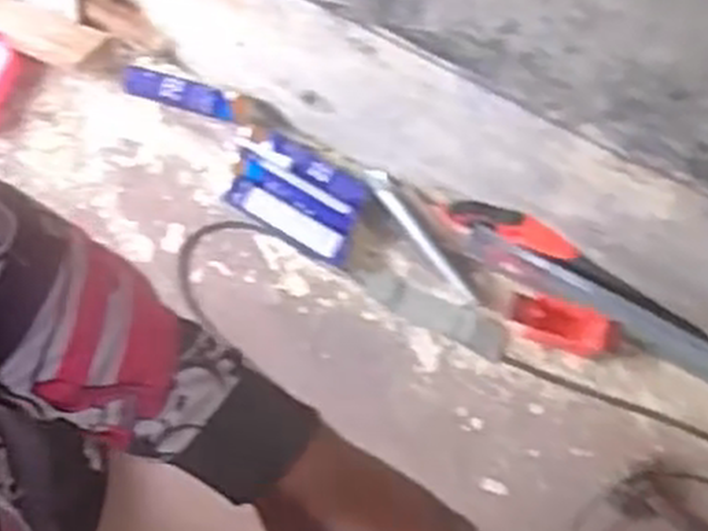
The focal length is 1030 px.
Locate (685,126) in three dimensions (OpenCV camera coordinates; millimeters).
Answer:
(380, -161, 1305)

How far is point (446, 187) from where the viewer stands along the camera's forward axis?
64.47 inches

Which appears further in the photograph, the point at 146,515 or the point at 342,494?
the point at 146,515

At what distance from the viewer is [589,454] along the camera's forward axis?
5.031 ft

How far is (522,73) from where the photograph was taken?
134.6cm

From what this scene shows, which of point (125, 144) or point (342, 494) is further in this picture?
point (125, 144)

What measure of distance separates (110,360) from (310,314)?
1.122 metres

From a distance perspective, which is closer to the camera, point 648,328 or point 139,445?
point 139,445

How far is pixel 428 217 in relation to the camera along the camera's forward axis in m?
1.660

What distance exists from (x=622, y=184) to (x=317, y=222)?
0.435 meters

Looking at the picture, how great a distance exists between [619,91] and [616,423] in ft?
1.674

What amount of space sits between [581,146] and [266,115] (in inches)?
19.87

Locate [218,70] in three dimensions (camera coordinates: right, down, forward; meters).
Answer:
(-0.215, -0.307, 1.625)

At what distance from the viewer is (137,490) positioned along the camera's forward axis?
60.66 inches

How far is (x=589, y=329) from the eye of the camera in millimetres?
1606

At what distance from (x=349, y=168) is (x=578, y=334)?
42.7 cm

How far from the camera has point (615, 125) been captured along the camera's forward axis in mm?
1356

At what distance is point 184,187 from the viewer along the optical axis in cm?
162.0

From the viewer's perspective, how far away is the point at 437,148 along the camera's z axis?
1.582m

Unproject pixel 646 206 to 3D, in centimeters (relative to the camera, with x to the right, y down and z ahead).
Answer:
(37.7, -7.6, 145.3)

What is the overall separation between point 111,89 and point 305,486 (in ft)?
4.196
